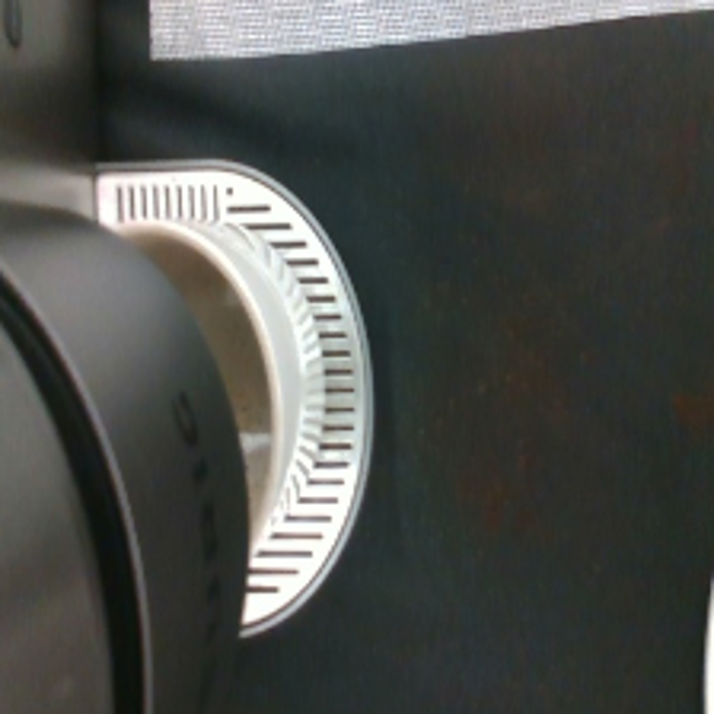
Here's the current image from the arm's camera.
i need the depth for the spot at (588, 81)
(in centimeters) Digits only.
37.2
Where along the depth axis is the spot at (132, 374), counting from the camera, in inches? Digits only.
5.7
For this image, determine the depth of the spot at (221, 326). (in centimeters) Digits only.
35.4
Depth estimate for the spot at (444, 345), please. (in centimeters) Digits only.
38.2
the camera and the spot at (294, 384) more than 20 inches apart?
no
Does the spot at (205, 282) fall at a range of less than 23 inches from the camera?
yes
